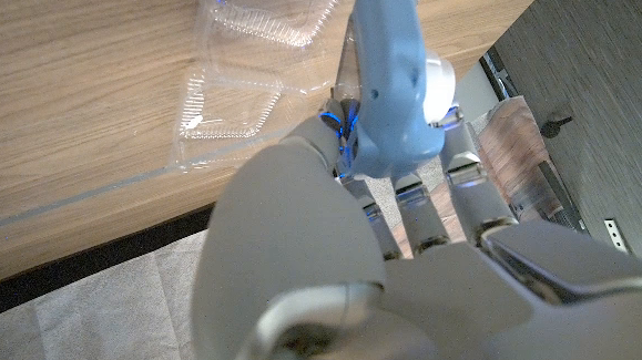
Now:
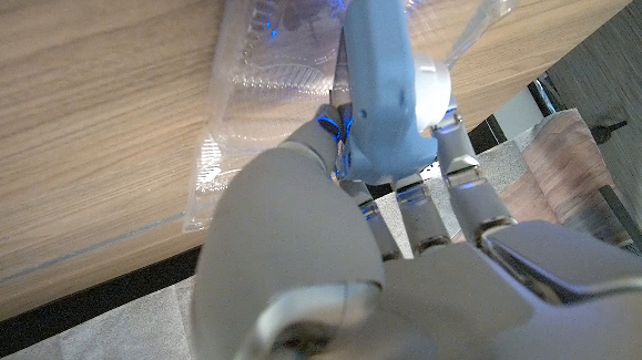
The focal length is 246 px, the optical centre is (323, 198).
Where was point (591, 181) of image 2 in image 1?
[532, 158]
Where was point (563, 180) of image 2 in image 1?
[512, 158]
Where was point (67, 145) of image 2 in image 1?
[70, 67]
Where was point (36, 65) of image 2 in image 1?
out of view
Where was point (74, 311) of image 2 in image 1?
[49, 280]
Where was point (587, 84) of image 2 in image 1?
[540, 83]
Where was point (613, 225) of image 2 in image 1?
[549, 195]
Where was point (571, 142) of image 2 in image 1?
[517, 124]
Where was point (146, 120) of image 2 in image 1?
[140, 50]
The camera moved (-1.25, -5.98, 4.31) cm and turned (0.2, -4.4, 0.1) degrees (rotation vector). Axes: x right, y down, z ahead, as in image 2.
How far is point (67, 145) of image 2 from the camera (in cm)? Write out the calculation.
Match in image 1: (70, 67)
Lens distortion: small, but non-square pixels can throw off triangulation
Depth by eye ≈ 16.0 cm
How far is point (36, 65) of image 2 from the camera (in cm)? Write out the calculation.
Match in image 1: out of view, so can't triangulate
Depth by eye ≈ 11.2 cm
